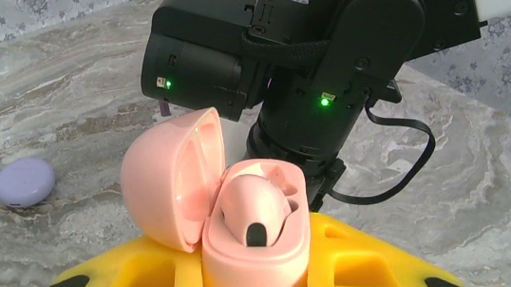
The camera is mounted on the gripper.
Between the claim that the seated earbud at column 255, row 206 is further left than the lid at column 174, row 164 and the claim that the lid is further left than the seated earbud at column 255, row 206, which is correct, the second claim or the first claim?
the second claim
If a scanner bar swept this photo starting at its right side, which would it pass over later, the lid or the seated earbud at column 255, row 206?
the lid
